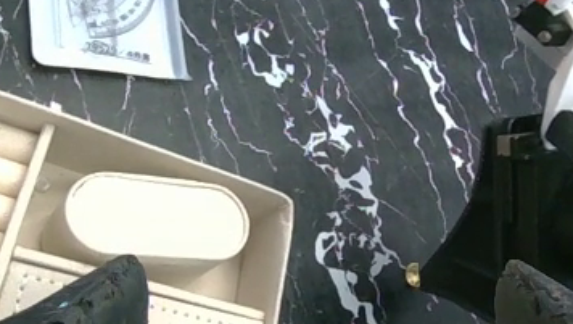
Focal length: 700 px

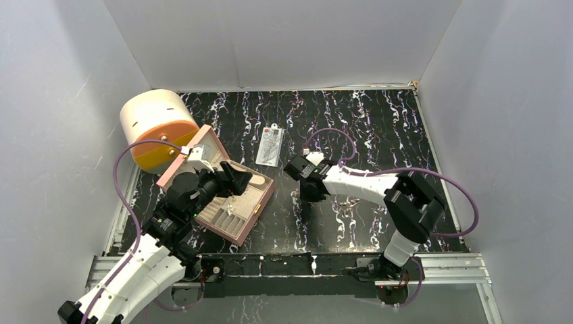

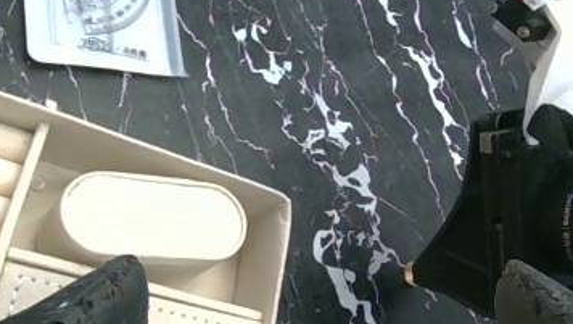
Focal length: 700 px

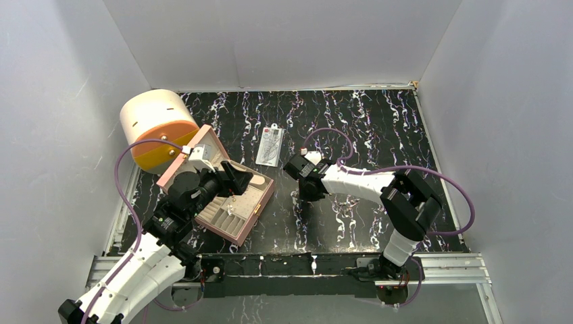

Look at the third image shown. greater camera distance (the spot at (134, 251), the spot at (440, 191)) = The spot at (440, 191).
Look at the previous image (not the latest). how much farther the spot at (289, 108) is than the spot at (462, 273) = 2.4 inches.
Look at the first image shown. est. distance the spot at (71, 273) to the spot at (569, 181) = 8.2 inches.
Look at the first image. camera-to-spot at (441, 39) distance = 20.5 inches.
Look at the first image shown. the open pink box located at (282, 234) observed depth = 11.4 inches.
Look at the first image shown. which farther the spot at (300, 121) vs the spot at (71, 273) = The spot at (300, 121).
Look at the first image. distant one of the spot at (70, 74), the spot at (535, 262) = The spot at (70, 74).
